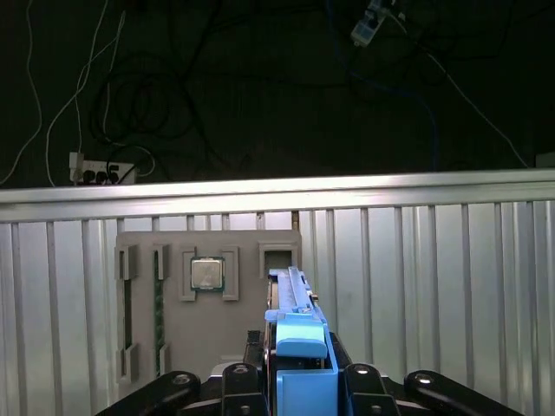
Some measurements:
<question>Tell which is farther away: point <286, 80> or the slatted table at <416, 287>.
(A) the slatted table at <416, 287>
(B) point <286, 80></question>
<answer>(B)</answer>
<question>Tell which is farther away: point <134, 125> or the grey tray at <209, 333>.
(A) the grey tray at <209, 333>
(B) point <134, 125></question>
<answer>(B)</answer>
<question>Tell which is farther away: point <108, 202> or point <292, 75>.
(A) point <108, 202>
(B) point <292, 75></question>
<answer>(B)</answer>
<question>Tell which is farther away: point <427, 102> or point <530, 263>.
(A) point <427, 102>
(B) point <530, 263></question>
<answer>(A)</answer>
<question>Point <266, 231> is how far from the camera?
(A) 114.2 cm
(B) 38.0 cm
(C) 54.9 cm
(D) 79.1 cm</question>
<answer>(B)</answer>
